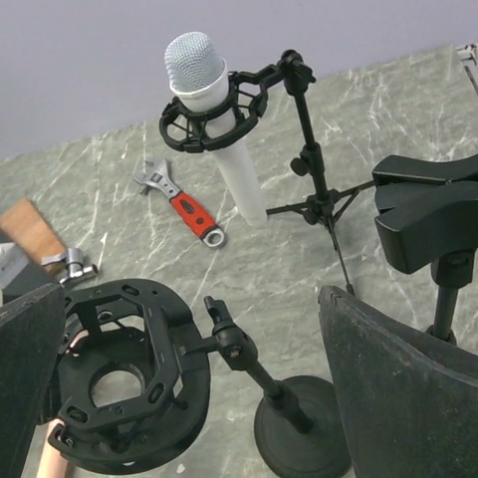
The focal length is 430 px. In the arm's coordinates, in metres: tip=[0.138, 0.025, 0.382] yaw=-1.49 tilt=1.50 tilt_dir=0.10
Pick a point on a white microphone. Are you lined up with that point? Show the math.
White microphone: at (196, 66)
Going straight down, the gripper lands at: (330, 458)
Error right in the picture ~ -0.023 m
Error up in the picture ~ 0.233 m
Picture right, in the arm's axes = (cos(yaw), sin(yaw)) = (cos(-1.49), sin(-1.49)) = (0.081, -0.997)
Picture up, in the arm's axes = (-sin(yaw), cos(yaw)) = (0.997, 0.081)
Move = error right * picture right + error up * picture up = -0.023 * (0.081, -0.997) + 0.233 * (0.997, 0.081) = (0.230, 0.042) m
Target = tip + move = (0.138, 0.025) + (0.230, 0.042) = (0.368, 0.067) m
Distance to move = sqrt(0.230**2 + 0.042**2) = 0.234 m
Lined up (within 0.02 m)? 0.234 >= 0.02, so no
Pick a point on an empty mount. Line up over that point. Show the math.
Empty mount: at (124, 378)
Going straight down, the gripper lands at: (330, 458)
Error right in the picture ~ -0.094 m
Error up in the picture ~ 0.017 m
Picture right, in the arm's axes = (cos(yaw), sin(yaw)) = (cos(-1.49), sin(-1.49)) = (0.081, -0.997)
Picture up, in the arm's axes = (-sin(yaw), cos(yaw)) = (0.997, 0.081)
Move = error right * picture right + error up * picture up = -0.094 * (0.081, -0.997) + 0.017 * (0.997, 0.081) = (0.009, 0.095) m
Target = tip + move = (0.138, 0.025) + (0.009, 0.095) = (0.147, 0.120) m
Distance to move = sqrt(0.009**2 + 0.095**2) = 0.095 m
Already lined up (within 0.02 m)? 0.095 >= 0.02, so no
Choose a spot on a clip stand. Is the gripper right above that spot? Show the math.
Clip stand: at (473, 214)
Going straight down, the gripper lands at: (330, 458)
Error right in the picture ~ 0.112 m
Error up in the picture ~ 0.051 m
Picture right, in the arm's axes = (cos(yaw), sin(yaw)) = (cos(-1.49), sin(-1.49)) = (0.081, -0.997)
Picture up, in the arm's axes = (-sin(yaw), cos(yaw)) = (0.997, 0.081)
Move = error right * picture right + error up * picture up = 0.112 * (0.081, -0.997) + 0.051 * (0.997, 0.081) = (0.060, -0.108) m
Target = tip + move = (0.138, 0.025) + (0.060, -0.108) = (0.198, -0.083) m
Distance to move = sqrt(0.060**2 + (-0.108)**2) = 0.124 m
Lined up (within 0.02 m)? 0.124 >= 0.02, so no
